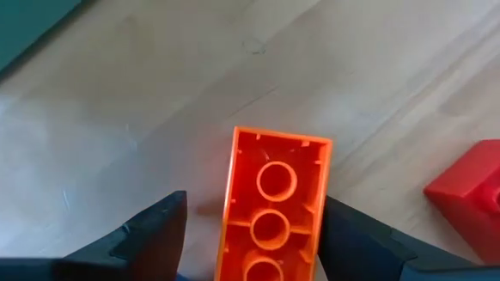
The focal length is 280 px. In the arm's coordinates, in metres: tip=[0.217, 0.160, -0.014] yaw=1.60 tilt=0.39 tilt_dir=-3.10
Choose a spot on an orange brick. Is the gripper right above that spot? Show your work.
Orange brick: at (272, 223)
Where the gripper would land: (252, 205)
Gap right in the picture ≈ 0.005 m
Gap up in the picture ≈ -0.004 m
Picture right, in the arm's axes = (cos(yaw), sin(yaw)) = (cos(1.60), sin(1.60)) = (-0.029, 1.000)
Picture up, in the arm's axes = (-sin(yaw), cos(yaw)) = (-1.000, -0.029)
Move = gap right * picture right + gap up * picture up = 0.005 * (-0.029, 1.000) + (-0.004) * (-1.000, -0.029) = (0.004, 0.005) m
New position = tip + move = (0.217, 0.160) + (0.004, 0.005) = (0.221, 0.165) m
Distance to move = sqrt(0.004^2 + 0.005^2) = 0.006 m
Lined up (within 0.02 m)? 0.006 < 0.02, so yes
